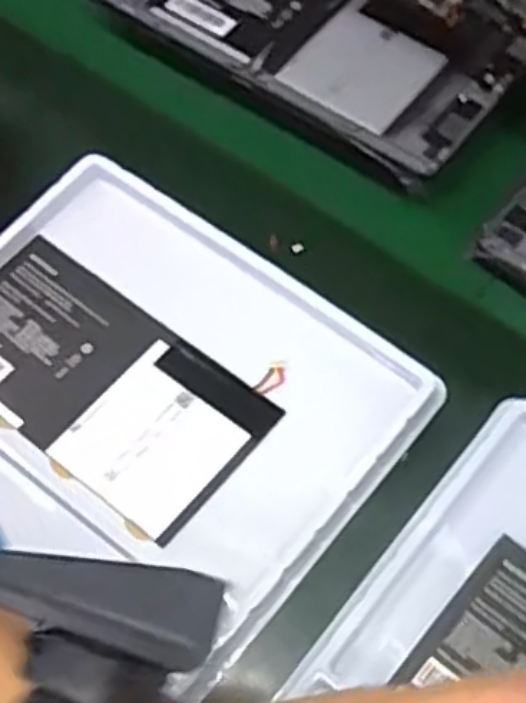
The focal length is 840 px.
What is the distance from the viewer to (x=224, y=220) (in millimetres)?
479

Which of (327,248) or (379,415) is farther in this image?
(327,248)

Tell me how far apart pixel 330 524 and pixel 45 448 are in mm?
146

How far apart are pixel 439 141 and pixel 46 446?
0.27 meters

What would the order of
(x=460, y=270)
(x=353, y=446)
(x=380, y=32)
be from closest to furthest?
(x=353, y=446) → (x=460, y=270) → (x=380, y=32)

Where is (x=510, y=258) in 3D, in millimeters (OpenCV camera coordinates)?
(131, -47, 459)

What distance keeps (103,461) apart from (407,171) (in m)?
0.23

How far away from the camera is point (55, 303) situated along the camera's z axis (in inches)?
18.06

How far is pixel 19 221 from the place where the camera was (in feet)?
1.57

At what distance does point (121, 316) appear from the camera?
455 mm

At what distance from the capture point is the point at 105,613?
0.803 feet

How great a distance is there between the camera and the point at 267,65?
1.719 feet

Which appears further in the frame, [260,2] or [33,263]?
[260,2]

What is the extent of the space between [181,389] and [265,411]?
1.74 inches

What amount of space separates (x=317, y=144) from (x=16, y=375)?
213 mm

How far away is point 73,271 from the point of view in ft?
1.55

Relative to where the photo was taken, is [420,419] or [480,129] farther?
[480,129]

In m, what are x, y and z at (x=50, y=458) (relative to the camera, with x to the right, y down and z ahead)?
(-0.104, 0.053, 0.415)

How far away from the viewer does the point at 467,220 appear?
0.48m

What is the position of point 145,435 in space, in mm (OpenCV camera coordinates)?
(-58, 42, 416)

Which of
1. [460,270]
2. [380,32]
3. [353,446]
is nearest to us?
[353,446]

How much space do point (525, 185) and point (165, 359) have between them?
0.724ft

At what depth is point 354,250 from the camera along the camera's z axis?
479 millimetres
